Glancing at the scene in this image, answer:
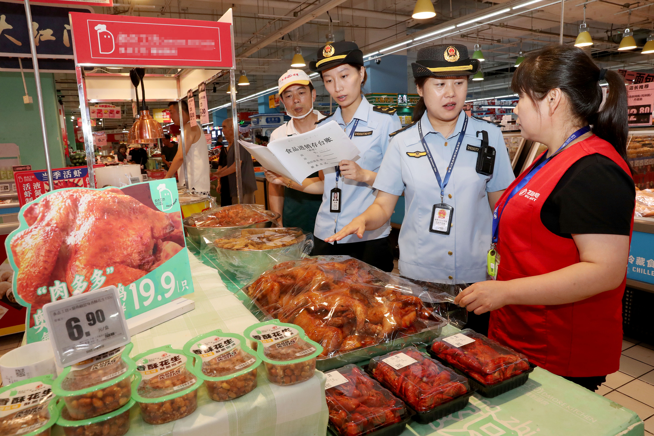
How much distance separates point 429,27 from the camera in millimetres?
13109

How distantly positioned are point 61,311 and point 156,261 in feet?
1.58

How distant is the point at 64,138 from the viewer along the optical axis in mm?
9727

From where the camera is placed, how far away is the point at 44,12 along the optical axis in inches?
181

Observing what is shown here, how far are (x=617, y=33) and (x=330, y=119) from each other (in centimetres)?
1851

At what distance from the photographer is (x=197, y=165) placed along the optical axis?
199 inches

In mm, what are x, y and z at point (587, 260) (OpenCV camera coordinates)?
(806, 131, 1265)

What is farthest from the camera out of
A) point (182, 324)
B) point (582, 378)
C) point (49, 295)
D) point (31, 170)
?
point (31, 170)

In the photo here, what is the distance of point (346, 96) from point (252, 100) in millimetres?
30940

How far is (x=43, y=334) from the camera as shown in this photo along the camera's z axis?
1066 millimetres

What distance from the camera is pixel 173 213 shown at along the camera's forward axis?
135 centimetres

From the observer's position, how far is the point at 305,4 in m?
11.8

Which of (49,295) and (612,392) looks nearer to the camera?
(49,295)

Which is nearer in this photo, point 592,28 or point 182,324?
point 182,324

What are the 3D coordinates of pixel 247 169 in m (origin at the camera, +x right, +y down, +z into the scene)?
(-1.25, -0.77, 6.45)

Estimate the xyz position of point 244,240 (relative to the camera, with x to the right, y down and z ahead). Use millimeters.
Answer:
(-406, 112, 2018)

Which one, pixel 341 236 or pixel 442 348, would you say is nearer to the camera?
pixel 442 348

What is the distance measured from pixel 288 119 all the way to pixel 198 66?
1803 centimetres

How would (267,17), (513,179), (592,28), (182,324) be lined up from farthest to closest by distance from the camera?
(592,28), (267,17), (513,179), (182,324)

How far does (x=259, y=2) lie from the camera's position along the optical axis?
1118cm

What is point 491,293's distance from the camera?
1.33 meters

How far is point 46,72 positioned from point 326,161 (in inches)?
226

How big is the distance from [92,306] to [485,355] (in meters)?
1.01
